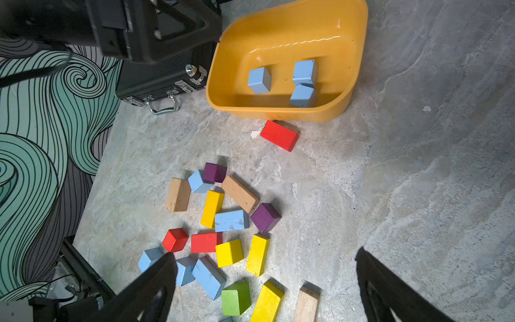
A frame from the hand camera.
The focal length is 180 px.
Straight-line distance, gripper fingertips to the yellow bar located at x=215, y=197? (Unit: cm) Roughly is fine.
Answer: around 25 centimeters
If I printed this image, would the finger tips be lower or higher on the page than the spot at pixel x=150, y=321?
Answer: higher
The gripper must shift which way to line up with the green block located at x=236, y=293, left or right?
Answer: left
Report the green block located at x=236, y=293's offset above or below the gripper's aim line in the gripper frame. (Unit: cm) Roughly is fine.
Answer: 19 centimeters down
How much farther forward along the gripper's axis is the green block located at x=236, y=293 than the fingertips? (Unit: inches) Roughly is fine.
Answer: around 3 inches
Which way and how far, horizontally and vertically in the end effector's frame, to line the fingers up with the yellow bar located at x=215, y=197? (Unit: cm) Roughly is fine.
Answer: 9 centimeters left, 12 centimeters down
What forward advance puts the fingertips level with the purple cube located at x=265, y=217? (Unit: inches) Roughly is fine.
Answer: around 5 inches
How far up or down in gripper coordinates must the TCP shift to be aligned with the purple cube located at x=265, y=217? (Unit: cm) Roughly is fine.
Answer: 10 centimeters down
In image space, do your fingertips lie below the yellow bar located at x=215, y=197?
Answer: yes
